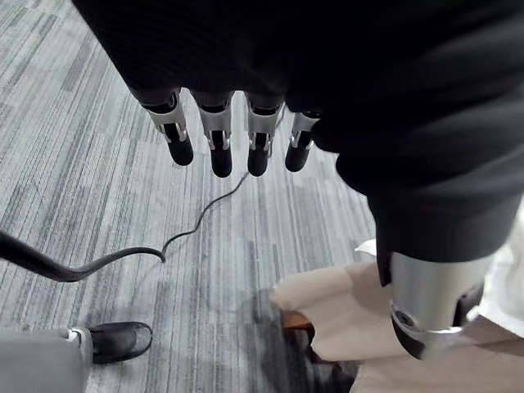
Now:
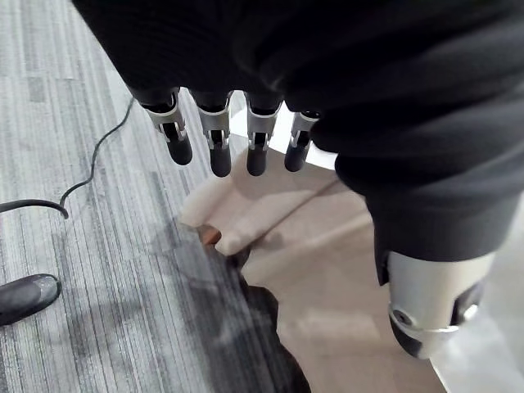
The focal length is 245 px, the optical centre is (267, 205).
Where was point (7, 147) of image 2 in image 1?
[147, 200]
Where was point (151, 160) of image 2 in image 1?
[249, 229]
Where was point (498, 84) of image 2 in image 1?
on the gripper
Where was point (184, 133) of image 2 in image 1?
on the gripper
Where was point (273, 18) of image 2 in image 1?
on the gripper
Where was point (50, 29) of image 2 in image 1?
hidden
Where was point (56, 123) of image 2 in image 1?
[186, 186]
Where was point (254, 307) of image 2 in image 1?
out of view
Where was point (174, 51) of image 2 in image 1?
on the gripper
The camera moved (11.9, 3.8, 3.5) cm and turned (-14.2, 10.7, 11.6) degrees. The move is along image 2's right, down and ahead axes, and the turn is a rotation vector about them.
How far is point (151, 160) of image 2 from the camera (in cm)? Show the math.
Same point in image 1: (249, 229)
Lens distortion: small
Corrected for the turn = (249, 229) rotated by (14.2, -10.7, -11.6) degrees = (201, 176)
Shift in x = 201 - 151 = 50 px
Pixels from centre = 201 - 267 = -66 px
Depth = (focal length × move right - pixels from centre × move ahead) / shift = (245 × 11.9 - (-66) × 3.5) / 50 = (2915.5 - (-231)) / 50 = 3146.5 / 50 = 62.9 cm
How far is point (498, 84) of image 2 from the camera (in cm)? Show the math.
Same point in image 1: it moves with the camera, so can't triangulate
Depth by eye ≈ 3.9 cm
